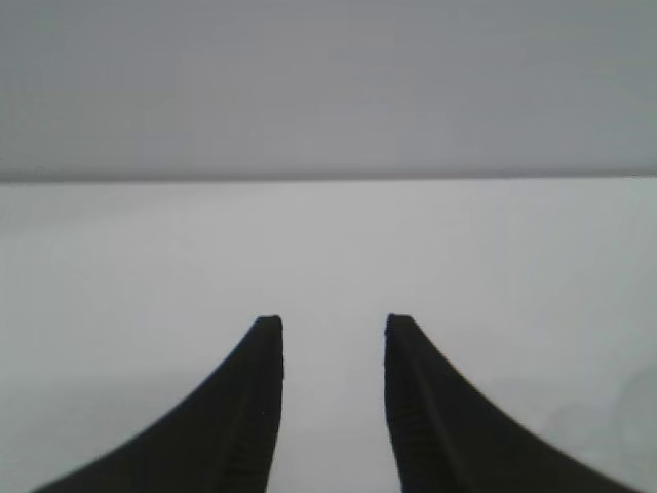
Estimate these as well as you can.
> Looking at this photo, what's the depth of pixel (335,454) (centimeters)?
Maybe 23.0 cm.
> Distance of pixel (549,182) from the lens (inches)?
17.2 in, roughly.
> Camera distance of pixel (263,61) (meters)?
Maybe 0.333 m.
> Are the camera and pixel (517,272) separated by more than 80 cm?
Nope.
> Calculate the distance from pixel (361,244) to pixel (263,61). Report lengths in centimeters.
I get 13.2 cm.
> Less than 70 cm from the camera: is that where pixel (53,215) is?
Yep.
